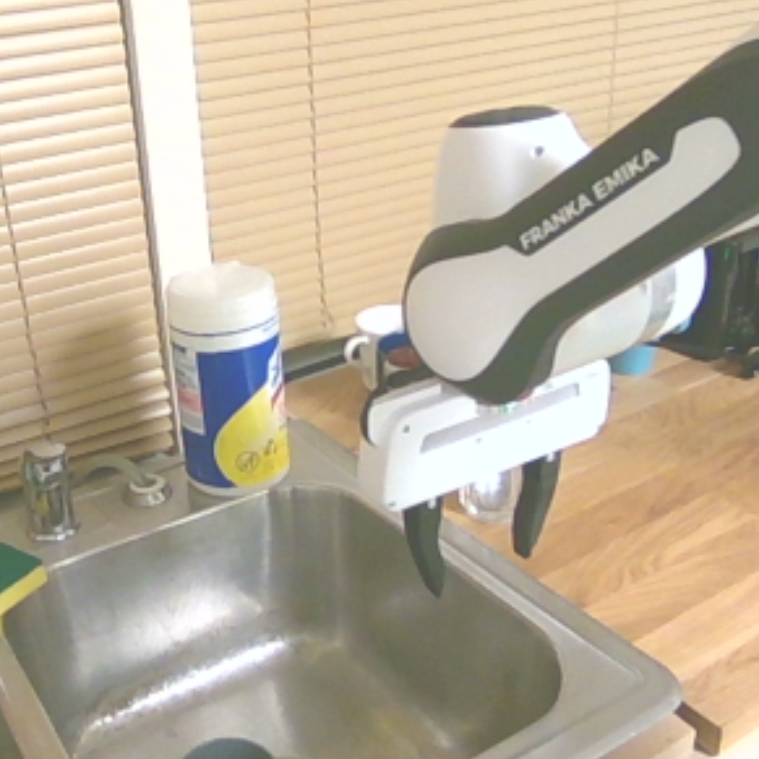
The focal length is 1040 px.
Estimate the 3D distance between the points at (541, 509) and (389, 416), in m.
0.182
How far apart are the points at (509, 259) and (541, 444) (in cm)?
27.3
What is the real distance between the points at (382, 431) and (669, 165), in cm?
29.6
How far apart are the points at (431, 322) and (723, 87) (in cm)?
19.0
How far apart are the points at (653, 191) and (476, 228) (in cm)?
10.6
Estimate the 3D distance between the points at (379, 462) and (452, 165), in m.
0.201
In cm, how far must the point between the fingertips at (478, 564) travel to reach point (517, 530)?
4.3
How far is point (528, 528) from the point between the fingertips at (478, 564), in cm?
4.7
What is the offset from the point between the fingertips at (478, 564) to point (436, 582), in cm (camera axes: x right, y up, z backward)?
-3.7, -0.7, 3.1
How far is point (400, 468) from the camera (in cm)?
69.6
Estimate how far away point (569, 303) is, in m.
0.496
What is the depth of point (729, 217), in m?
0.431
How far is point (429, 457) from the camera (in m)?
0.705
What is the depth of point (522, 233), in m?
0.506
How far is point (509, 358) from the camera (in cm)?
53.2
